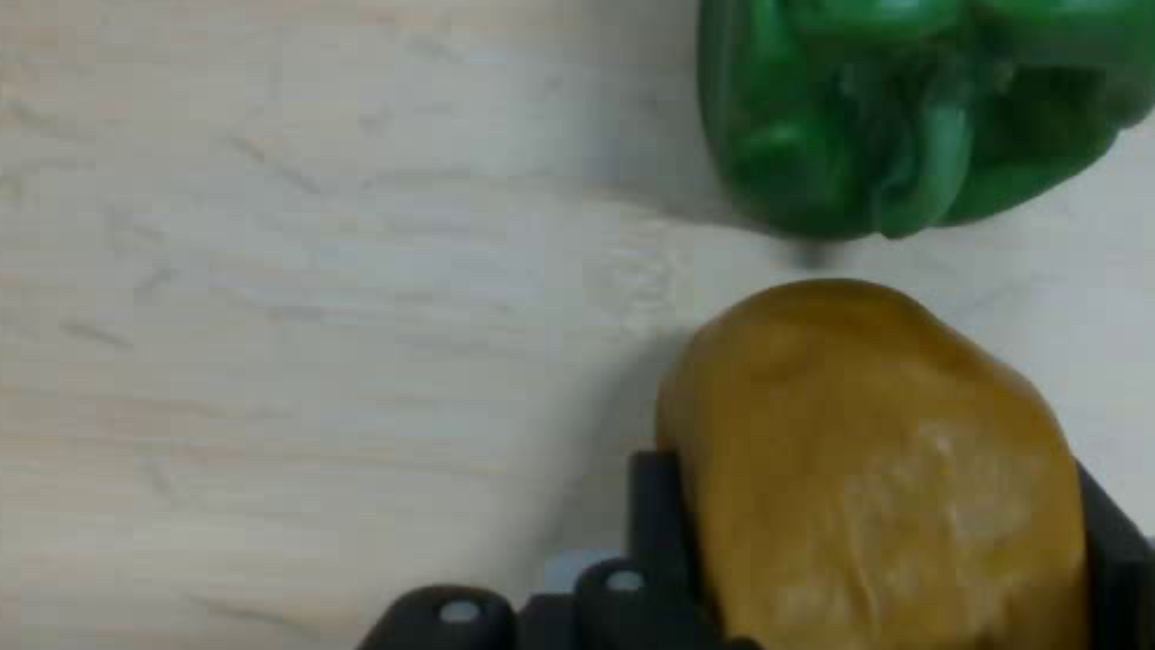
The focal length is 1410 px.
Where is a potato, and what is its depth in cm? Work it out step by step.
Position in the image: (889, 501)
Edges: (695, 515), (1080, 504)
Span in the image = sqrt((1080 - 695)^2 + (515 - 504)^2) = 385 px
Real span ≈ 4.3 cm
Distance = focal length * real span / span in the image = 1410 * 4.3 / 385 = 15.7 cm
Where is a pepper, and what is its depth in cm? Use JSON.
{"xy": [938, 1], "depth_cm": 15.3}
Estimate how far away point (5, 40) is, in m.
0.21
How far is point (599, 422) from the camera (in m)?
0.20
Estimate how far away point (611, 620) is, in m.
0.14
